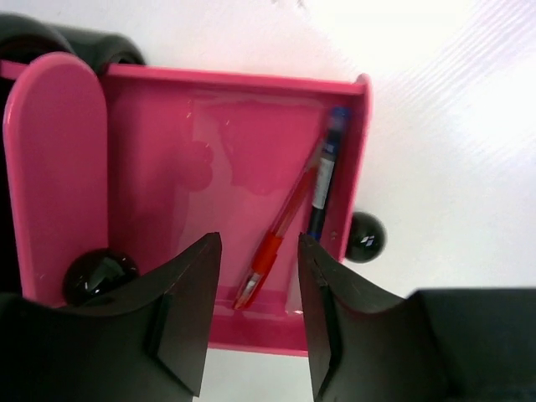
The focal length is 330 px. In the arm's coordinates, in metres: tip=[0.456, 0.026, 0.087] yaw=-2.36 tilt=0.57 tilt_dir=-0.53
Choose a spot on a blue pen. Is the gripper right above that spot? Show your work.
Blue pen: pixel (324, 179)
Going straight down, the gripper lands at: (276, 199)
Offset right in the image ≈ 0.030 m
Offset up in the image ≈ 0.016 m
Image right, in the arm's axes = (cos(yaw), sin(yaw)) = (cos(-2.36), sin(-2.36)) = (-0.710, -0.704)
Image up, in the arm's axes = (-sin(yaw), cos(yaw)) = (0.704, -0.710)
Move = offset right × image right + offset up × image up = 0.030 × (-0.710, -0.704) + 0.016 × (0.704, -0.710) = (-0.010, -0.032) m
Target = tip + move = (0.456, 0.026) + (-0.010, -0.032) = (0.446, -0.006) m
Length of the move = √((-0.010)² + (-0.032)²) = 0.034 m
Lined up (within 0.02 m)? 0.034 ≥ 0.02, so no
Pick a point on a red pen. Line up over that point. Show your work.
Red pen: pixel (276, 239)
Going straight down, the gripper lands at: (276, 199)
Offset right in the image ≈ 0.001 m
Offset up in the image ≈ -0.026 m
Image right, in the arm's axes = (cos(yaw), sin(yaw)) = (cos(-2.36), sin(-2.36)) = (-0.710, -0.704)
Image up, in the arm's axes = (-sin(yaw), cos(yaw)) = (0.704, -0.710)
Move = offset right × image right + offset up × image up = 0.001 × (-0.710, -0.704) + (-0.026) × (0.704, -0.710) = (-0.019, 0.018) m
Target = tip + move = (0.456, 0.026) + (-0.019, 0.018) = (0.437, 0.044) m
Length of the move = √((-0.019)² + 0.018²) = 0.026 m
Lined up to begin with (within 0.02 m)? 0.026 ≥ 0.02, so no
